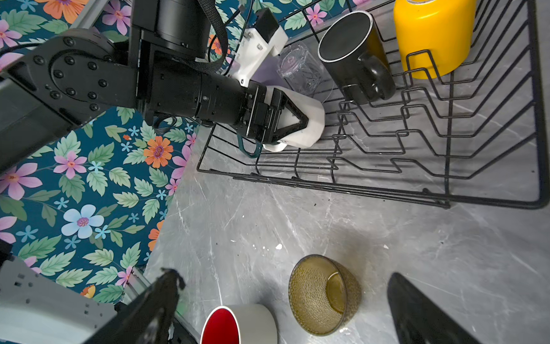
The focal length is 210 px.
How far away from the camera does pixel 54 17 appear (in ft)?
1.83

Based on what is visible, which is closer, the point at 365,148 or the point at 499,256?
the point at 499,256

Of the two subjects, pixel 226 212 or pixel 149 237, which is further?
pixel 149 237

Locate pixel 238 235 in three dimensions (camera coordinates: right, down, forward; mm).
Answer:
(-76, 125, 460)

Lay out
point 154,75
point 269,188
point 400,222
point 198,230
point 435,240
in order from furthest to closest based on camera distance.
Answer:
point 198,230, point 269,188, point 400,222, point 435,240, point 154,75

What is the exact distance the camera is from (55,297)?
30.9cm

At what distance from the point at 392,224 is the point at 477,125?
0.508 feet

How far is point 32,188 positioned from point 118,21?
19.81 inches

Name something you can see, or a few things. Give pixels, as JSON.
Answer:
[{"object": "upright dividers", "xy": [422, 77]}, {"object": "clear faceted glass", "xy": [300, 69]}]

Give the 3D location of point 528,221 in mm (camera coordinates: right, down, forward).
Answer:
(252, 46, 208)

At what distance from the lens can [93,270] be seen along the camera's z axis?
642 millimetres

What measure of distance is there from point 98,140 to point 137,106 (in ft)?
1.83

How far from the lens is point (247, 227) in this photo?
449 millimetres

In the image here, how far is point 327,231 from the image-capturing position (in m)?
0.34

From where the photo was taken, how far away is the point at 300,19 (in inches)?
22.52

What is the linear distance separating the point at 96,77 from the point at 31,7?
0.64 metres

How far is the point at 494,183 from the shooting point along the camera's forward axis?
0.23m

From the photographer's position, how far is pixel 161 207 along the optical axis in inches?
30.32
